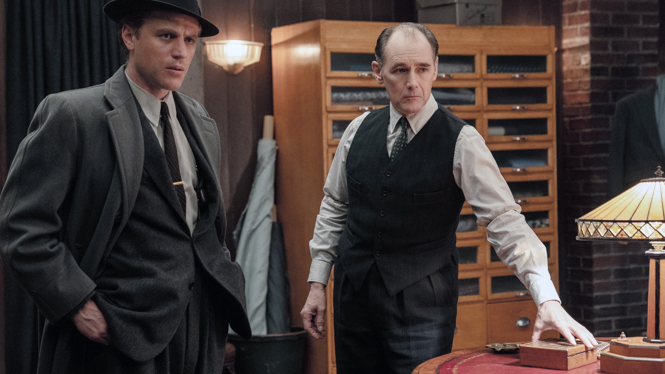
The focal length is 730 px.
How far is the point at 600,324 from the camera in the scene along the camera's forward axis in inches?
181

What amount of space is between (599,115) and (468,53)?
1143 mm

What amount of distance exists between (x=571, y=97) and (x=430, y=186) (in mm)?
3021

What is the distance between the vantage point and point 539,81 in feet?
13.7

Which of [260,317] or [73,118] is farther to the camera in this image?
[260,317]

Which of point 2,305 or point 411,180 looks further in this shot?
point 2,305

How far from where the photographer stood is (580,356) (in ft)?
5.66

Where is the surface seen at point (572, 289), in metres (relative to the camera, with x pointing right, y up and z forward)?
(1.60, -0.68, 4.81)

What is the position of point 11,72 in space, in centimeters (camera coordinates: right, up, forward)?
(-151, 54, 343)

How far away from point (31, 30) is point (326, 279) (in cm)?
209

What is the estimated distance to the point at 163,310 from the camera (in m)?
1.74

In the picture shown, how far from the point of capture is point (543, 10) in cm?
494

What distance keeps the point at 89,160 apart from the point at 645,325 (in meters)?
4.00

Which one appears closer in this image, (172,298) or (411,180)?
(172,298)

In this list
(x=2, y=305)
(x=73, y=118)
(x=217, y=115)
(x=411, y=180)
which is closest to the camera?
(x=73, y=118)

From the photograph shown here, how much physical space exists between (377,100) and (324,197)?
64.9 inches

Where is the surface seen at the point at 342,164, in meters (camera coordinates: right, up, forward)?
(0.03, 0.07, 2.32)

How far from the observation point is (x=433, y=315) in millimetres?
2055

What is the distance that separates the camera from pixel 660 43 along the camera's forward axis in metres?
5.11

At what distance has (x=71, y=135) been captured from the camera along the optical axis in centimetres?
172

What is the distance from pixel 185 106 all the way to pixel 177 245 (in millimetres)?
427

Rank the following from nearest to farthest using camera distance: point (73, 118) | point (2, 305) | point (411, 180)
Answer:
point (73, 118) → point (411, 180) → point (2, 305)

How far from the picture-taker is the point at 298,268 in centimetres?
406
